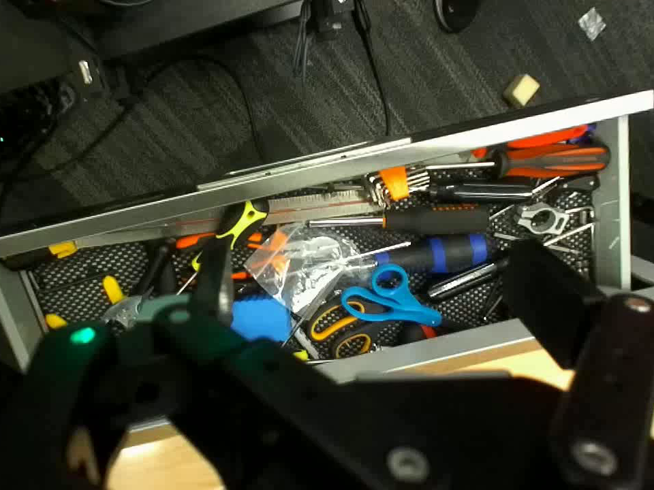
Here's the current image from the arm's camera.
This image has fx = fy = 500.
**Question:** How much deeper does the spot at pixel [536, 363] sit in the image than the spot at pixel [112, 378]? Answer in inches.
**Answer:** roughly 17.1 inches

**Question:** Which object has the greater depth, the spot at pixel [618, 395] or the spot at pixel [261, 227]?
**Answer:** the spot at pixel [261, 227]

**Question:** Please compare the spot at pixel [362, 362] and the spot at pixel [64, 427] and say which is nearer to the camera.
**Answer:** the spot at pixel [64, 427]

